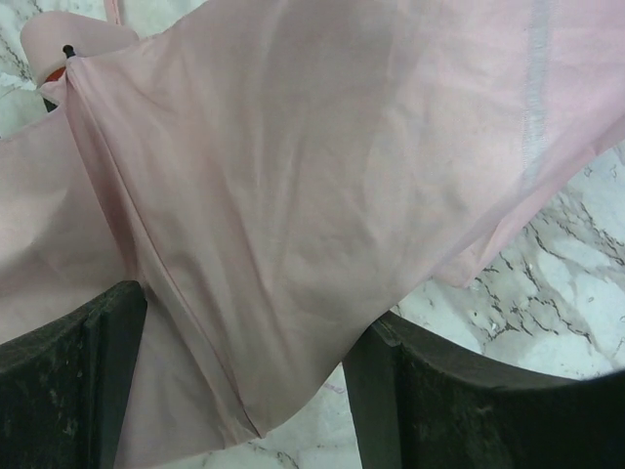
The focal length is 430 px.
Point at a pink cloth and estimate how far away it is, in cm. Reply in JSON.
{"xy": [284, 160], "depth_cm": 10.6}
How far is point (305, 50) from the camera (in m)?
0.10
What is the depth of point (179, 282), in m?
0.12
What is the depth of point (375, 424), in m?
0.10
